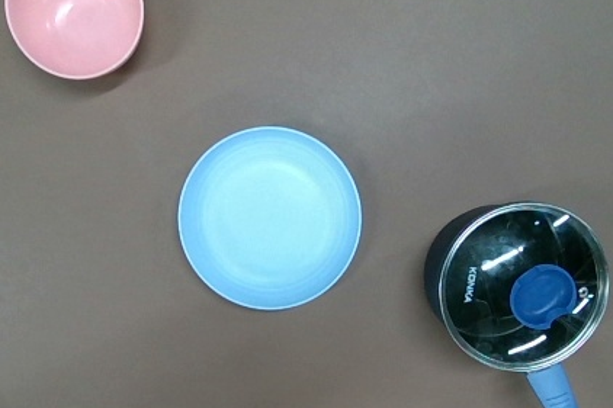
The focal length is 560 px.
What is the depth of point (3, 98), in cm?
61.4
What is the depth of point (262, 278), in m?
0.638
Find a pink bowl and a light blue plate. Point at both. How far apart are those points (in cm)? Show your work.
Pink bowl: at (73, 0), depth ≈ 58.4 cm
Light blue plate: at (269, 211), depth ≈ 63.0 cm
Offset in the image plane ≈ 29.7 cm
Depth offset = 63.0 - 58.4 = 4.6 cm
Total distance = √(offset in the image plane² + depth offset²) = √(29.7² + 4.6²) = 30.1 cm
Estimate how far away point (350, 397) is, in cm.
66.6
